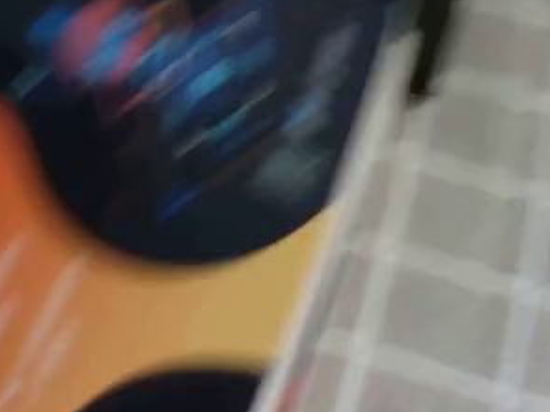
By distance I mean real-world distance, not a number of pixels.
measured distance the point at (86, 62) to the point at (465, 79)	168 mm
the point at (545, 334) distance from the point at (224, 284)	145 mm
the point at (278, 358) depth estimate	279 mm
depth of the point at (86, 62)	310 mm
